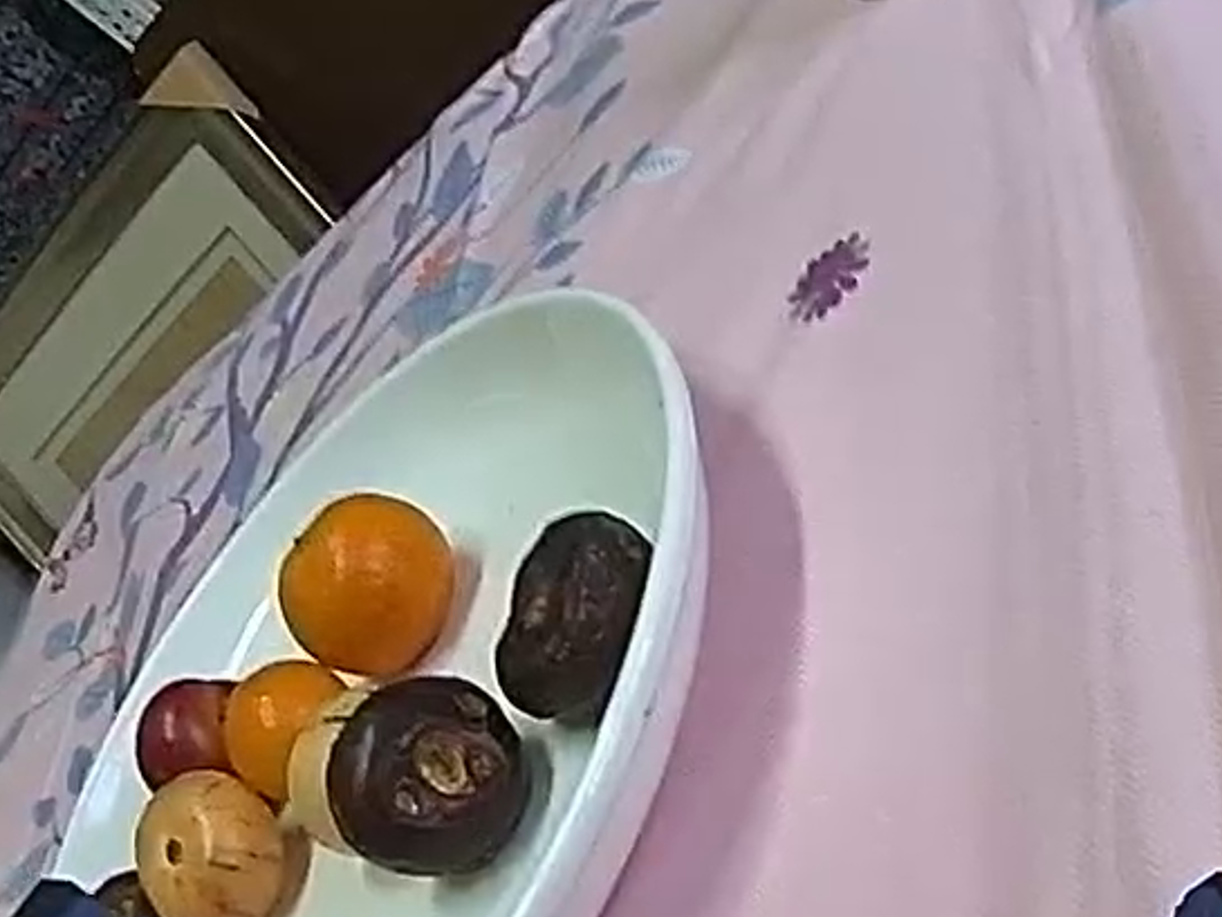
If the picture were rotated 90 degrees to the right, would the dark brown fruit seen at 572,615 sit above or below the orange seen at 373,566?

below

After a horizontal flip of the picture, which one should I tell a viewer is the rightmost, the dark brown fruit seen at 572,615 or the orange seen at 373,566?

the orange

